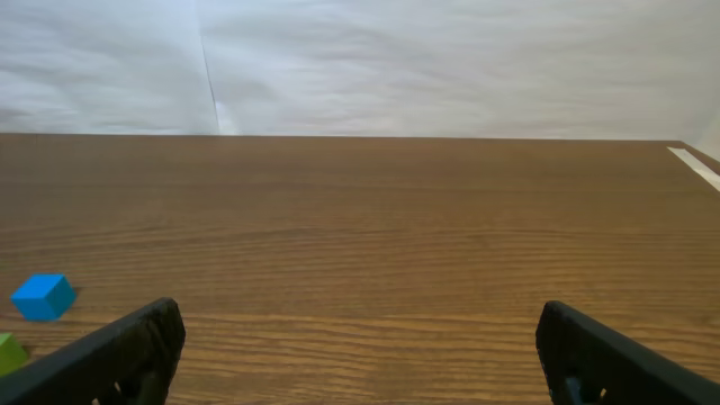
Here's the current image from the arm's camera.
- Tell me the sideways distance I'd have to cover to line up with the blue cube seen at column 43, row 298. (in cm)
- 26cm left
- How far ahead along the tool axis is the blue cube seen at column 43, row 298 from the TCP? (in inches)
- Roughly 6in
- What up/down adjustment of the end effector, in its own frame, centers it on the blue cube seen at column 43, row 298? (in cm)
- 13cm down
